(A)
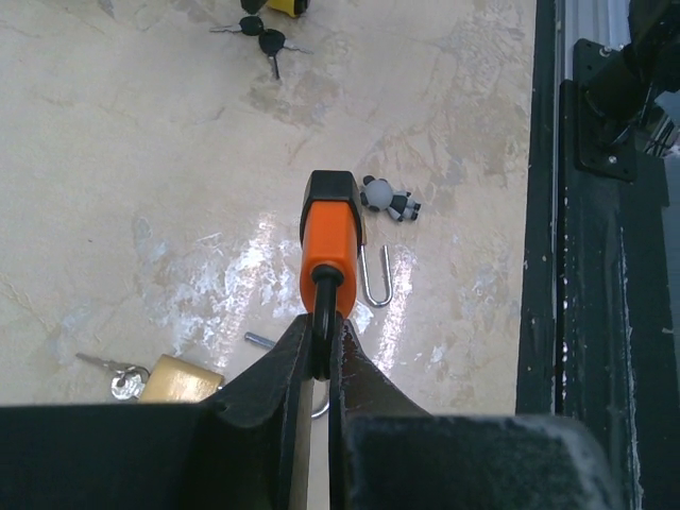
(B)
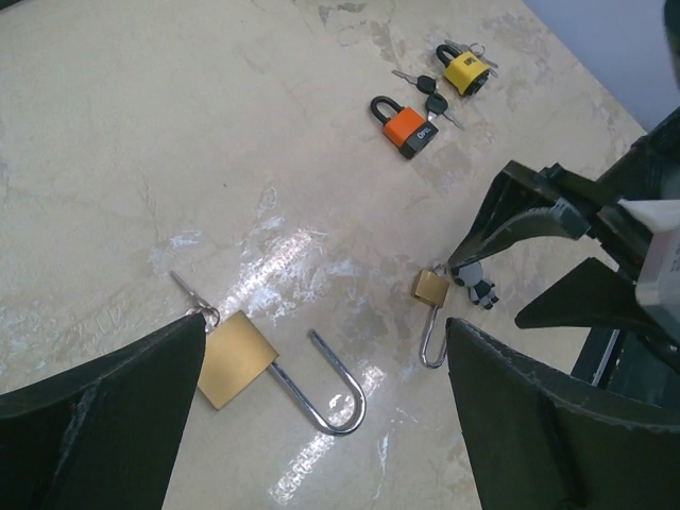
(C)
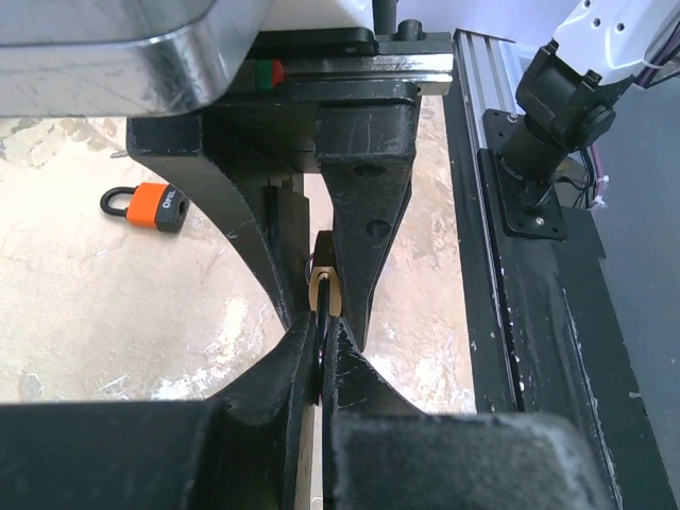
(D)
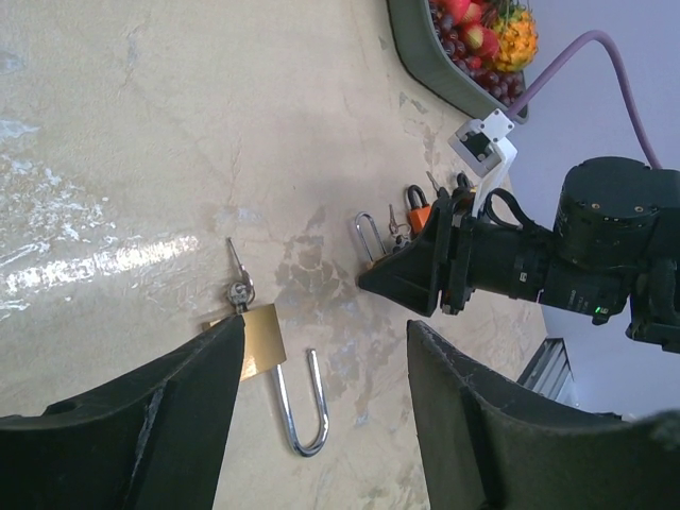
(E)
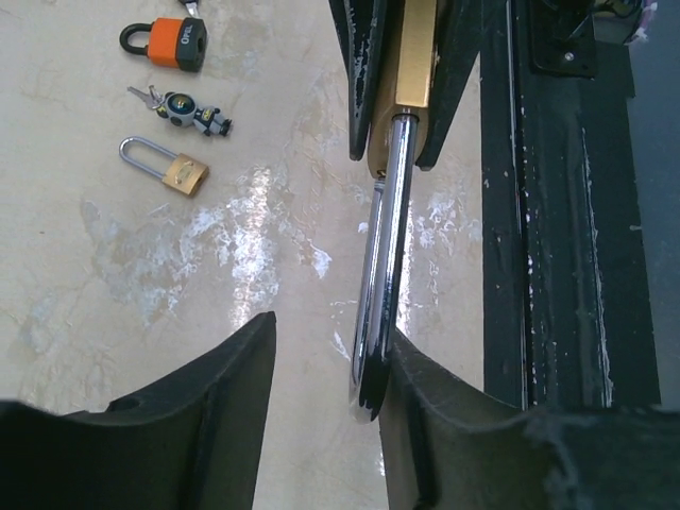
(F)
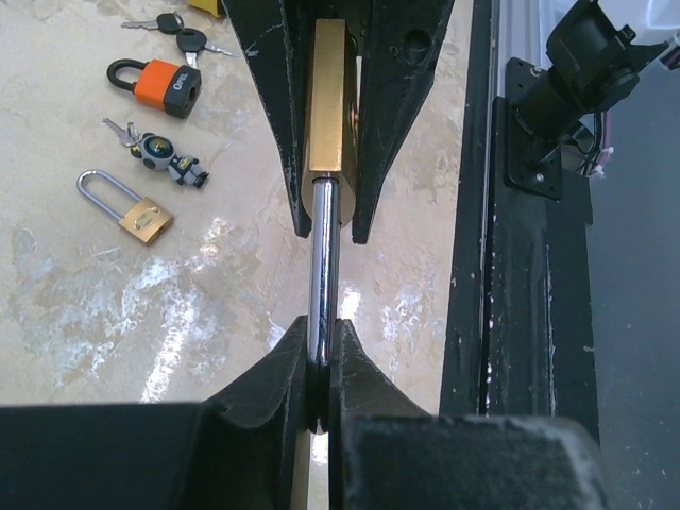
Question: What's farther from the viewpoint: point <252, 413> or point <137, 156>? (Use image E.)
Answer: Point <137, 156>

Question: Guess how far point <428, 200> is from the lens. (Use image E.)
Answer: About 14.5 inches

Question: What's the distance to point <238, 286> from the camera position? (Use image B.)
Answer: About 12.6 inches

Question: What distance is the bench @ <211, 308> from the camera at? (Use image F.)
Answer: About 12.1 inches

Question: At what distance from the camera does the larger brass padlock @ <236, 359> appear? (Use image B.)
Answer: About 11.3 inches

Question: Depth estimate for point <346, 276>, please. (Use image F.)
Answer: About 13.8 inches

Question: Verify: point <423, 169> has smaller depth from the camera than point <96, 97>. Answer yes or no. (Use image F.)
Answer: No

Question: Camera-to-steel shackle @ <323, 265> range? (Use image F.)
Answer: About 4.5 inches

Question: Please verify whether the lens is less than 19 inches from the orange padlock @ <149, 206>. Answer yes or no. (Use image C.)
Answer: Yes

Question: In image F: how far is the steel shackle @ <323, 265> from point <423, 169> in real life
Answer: About 13.1 inches

